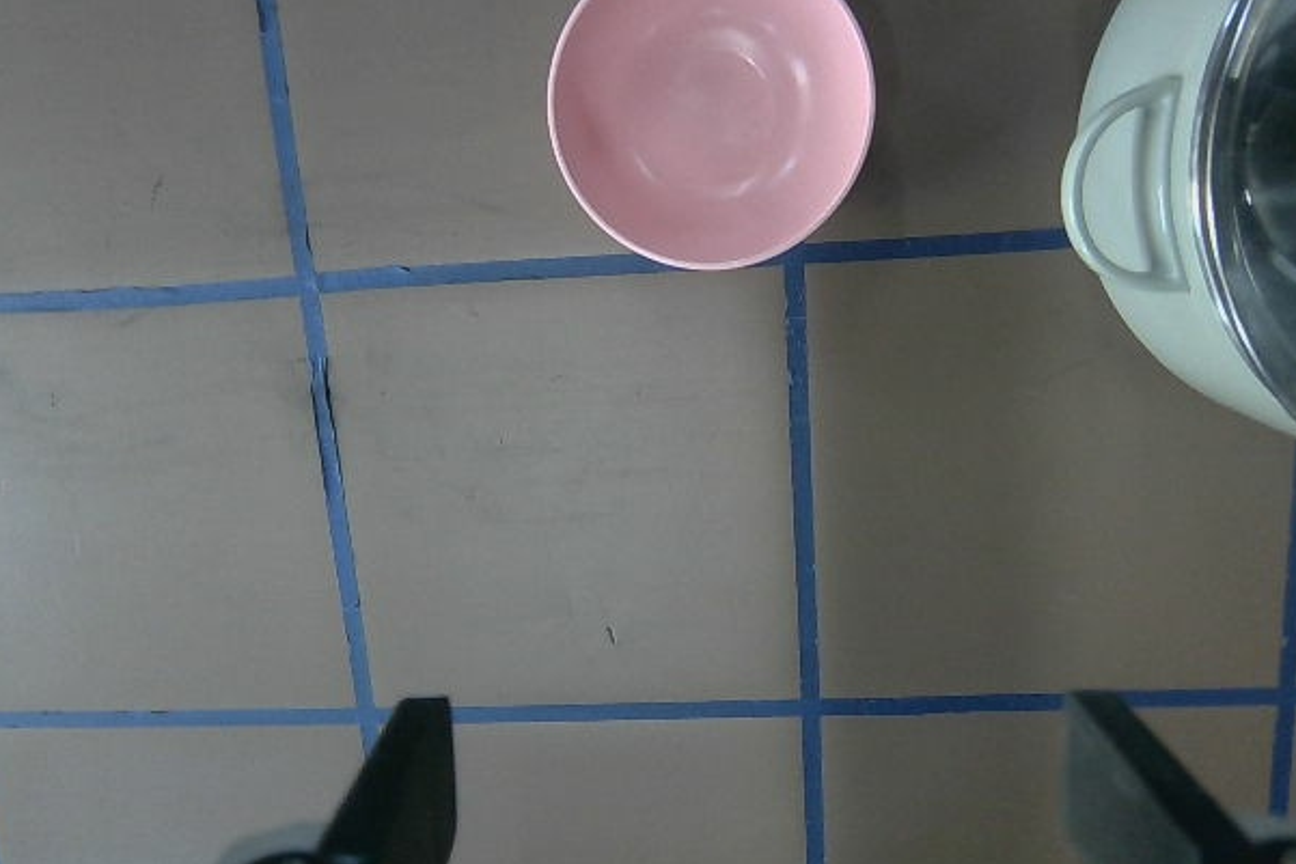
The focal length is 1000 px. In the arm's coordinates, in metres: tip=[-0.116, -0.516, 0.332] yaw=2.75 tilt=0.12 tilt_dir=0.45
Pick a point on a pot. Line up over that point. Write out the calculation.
Pot: at (1212, 162)
Going straight down, the gripper lands at: (756, 346)
Offset right in the image ≈ 0.150 m
Offset up in the image ≈ 0.088 m
Image right, in the arm's axes = (cos(yaw), sin(yaw)) = (cos(2.75), sin(2.75)) = (-0.924, 0.382)
Image up, in the arm's axes = (-sin(yaw), cos(yaw)) = (-0.382, -0.924)
Move = offset right * image right + offset up * image up = 0.150 * (-0.924, 0.382) + 0.088 * (-0.382, -0.924) = (-0.172, -0.024) m
Target = tip + move = (-0.116, -0.516) + (-0.172, -0.024) = (-0.288, -0.540) m
Distance to move = sqrt((-0.172)^2 + (-0.024)^2) = 0.174 m
Lined up before the move (within 0.02 m)? 0.174 >= 0.02, so no
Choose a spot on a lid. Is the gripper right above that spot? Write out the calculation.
Lid: at (1279, 100)
Going straight down, the gripper lands at: (756, 346)
Offset right in the image ≈ 0.209 m
Offset up in the image ≈ 0.112 m
Image right, in the arm's axes = (cos(yaw), sin(yaw)) = (cos(2.75), sin(2.75)) = (-0.924, 0.382)
Image up, in the arm's axes = (-sin(yaw), cos(yaw)) = (-0.382, -0.924)
Move = offset right * image right + offset up * image up = 0.209 * (-0.924, 0.382) + 0.112 * (-0.382, -0.924) = (-0.236, -0.024) m
Target = tip + move = (-0.116, -0.516) + (-0.236, -0.024) = (-0.352, -0.540) m
Distance to move = sqrt((-0.236)^2 + (-0.024)^2) = 0.237 m
Lined up (within 0.02 m)? 0.237 >= 0.02, so no
